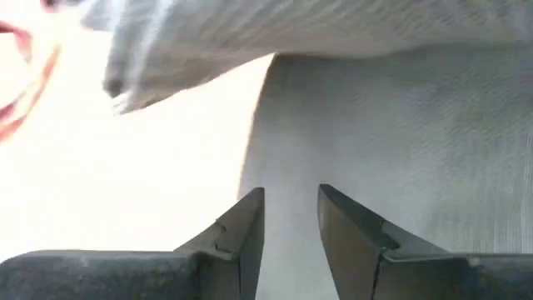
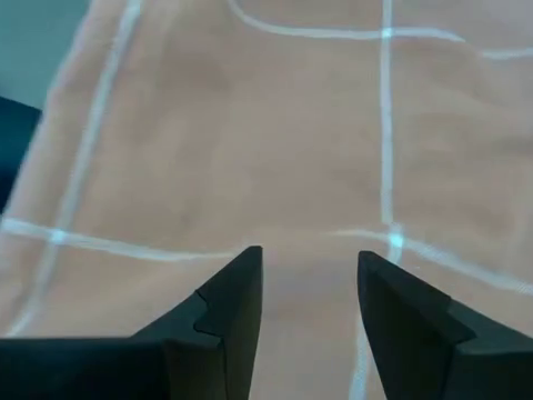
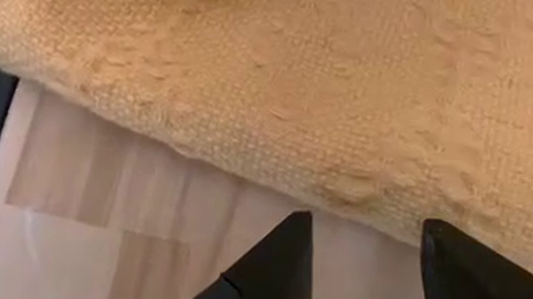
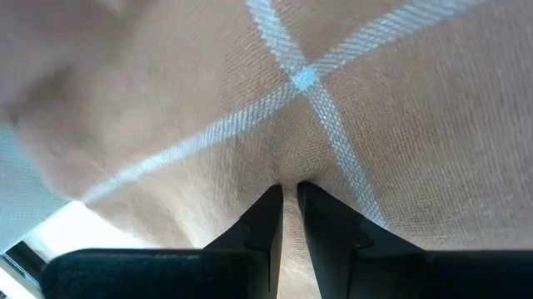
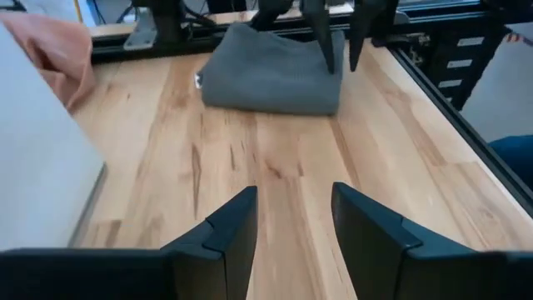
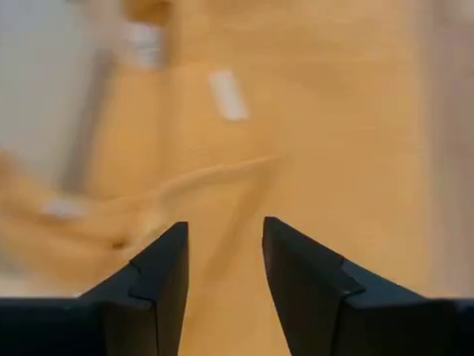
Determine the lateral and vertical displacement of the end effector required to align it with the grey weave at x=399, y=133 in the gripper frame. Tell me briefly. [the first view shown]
Translate 6.8 centimetres right and 1.2 centimetres up.
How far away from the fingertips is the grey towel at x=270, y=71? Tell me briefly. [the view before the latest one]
28.1 centimetres from the fingertips.
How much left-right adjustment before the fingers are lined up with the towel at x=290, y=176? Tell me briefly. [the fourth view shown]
I'd say 0.2 centimetres left.
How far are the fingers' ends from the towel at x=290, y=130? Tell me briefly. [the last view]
The towel at x=290, y=130 is 21.7 centimetres away.
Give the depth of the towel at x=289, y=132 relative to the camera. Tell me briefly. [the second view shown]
23.7 centimetres or so.
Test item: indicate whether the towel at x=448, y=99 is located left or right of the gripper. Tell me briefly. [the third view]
Hmm, right.
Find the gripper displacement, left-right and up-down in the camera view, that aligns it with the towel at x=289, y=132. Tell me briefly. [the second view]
0.4 centimetres left and 1.5 centimetres up.
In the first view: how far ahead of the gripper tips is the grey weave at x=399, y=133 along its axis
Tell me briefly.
About 5.9 centimetres.
